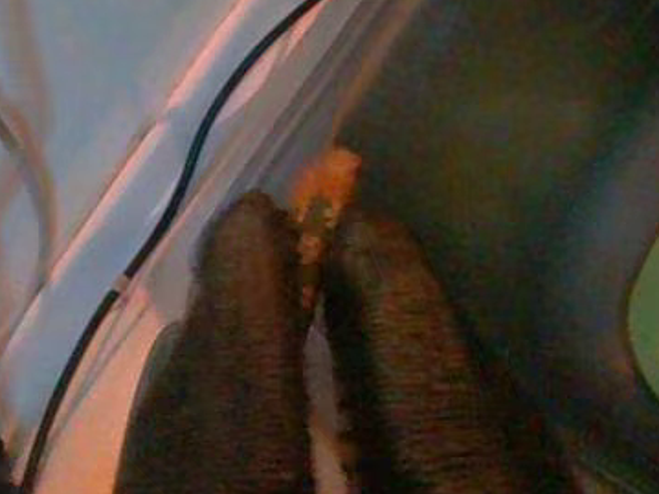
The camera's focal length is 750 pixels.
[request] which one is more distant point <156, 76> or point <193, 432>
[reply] The more distant is point <156, 76>.
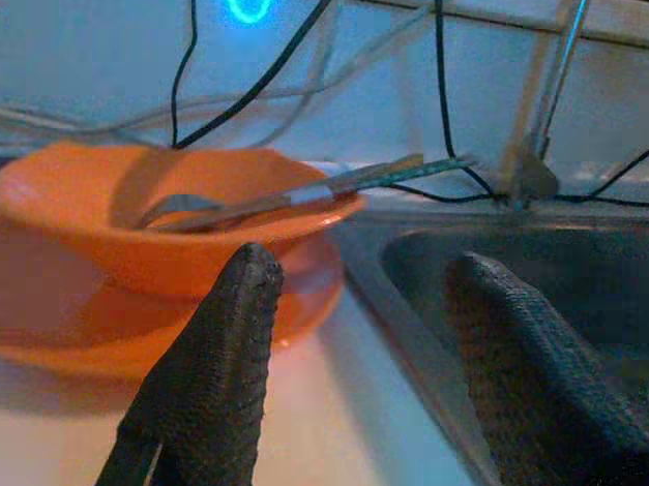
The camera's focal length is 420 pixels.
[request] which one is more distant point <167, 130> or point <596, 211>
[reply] The more distant is point <596, 211>.
